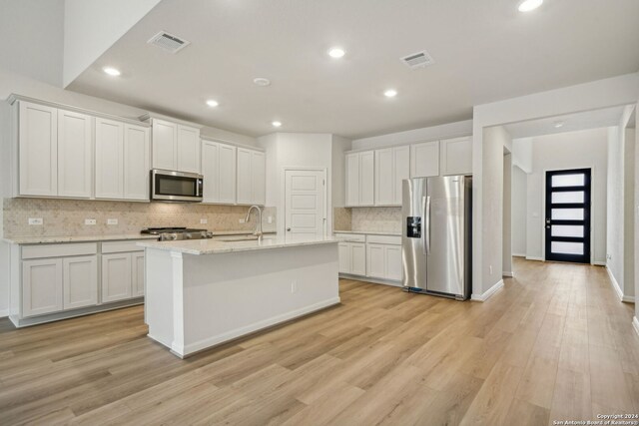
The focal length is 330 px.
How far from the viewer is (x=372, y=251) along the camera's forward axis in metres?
5.70

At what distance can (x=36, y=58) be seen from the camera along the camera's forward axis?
3820mm

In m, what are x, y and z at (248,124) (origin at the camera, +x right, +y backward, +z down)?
(-1.21, -5.54, -1.50)

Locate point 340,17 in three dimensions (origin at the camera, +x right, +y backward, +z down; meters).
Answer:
(0.17, -2.53, -1.51)

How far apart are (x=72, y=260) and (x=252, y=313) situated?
2.17 meters

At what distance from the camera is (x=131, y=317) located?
374cm

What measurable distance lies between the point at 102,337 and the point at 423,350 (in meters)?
2.98

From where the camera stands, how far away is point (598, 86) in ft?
12.0

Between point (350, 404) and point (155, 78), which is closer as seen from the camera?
point (350, 404)

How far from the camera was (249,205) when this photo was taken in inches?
235

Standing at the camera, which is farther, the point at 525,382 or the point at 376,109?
the point at 376,109

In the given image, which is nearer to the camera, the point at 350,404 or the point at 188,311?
the point at 350,404

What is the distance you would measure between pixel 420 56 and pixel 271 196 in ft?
12.3

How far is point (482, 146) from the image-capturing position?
4.54 meters

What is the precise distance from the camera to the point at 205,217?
18.3ft

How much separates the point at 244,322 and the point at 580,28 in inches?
152

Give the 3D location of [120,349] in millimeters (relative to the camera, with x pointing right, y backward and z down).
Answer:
(-1725, -2838, 1185)

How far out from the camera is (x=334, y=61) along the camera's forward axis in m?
3.27

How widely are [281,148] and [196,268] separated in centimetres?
376

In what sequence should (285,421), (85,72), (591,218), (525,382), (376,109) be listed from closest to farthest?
(285,421), (525,382), (85,72), (376,109), (591,218)

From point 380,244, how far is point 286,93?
2.93 meters

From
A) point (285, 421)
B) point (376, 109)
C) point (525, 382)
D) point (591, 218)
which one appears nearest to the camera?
point (285, 421)

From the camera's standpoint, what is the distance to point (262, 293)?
131 inches
